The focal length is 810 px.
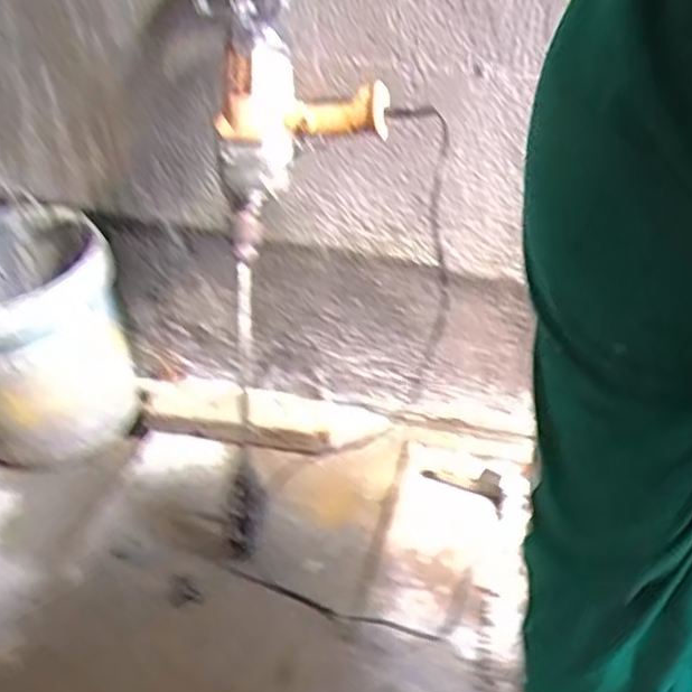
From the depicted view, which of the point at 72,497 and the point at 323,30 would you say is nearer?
the point at 323,30

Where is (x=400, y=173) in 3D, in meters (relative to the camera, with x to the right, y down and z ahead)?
(0.083, -0.260, 1.234)

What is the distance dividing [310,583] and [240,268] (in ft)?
1.454

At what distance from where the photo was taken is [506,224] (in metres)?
1.155

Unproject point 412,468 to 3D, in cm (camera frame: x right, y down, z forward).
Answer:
(10.9, 20.1, 131.6)

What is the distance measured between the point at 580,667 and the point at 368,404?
3.367 ft

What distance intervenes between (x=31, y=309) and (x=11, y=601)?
1.329 feet

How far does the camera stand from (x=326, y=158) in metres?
1.229

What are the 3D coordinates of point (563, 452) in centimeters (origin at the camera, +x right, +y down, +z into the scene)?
(10.0, 4.9, 36.8)

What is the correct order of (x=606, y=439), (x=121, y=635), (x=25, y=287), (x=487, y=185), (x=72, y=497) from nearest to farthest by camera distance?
1. (x=606, y=439)
2. (x=121, y=635)
3. (x=487, y=185)
4. (x=72, y=497)
5. (x=25, y=287)

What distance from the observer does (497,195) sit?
1.148 m

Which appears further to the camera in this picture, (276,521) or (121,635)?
(276,521)

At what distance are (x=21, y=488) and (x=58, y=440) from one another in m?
0.126

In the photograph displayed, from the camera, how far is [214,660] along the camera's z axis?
1.008 m

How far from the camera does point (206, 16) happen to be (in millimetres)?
1221

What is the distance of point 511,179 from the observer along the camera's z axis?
1.129m

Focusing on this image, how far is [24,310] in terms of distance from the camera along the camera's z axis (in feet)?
3.790

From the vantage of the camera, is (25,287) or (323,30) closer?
(323,30)

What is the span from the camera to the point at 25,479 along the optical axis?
1.287m

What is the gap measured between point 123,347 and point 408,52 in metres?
0.714

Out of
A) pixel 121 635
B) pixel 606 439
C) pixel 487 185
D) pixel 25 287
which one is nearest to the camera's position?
pixel 606 439

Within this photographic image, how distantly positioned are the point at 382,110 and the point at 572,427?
77.2 centimetres

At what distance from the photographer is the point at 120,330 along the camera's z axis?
142.2 centimetres
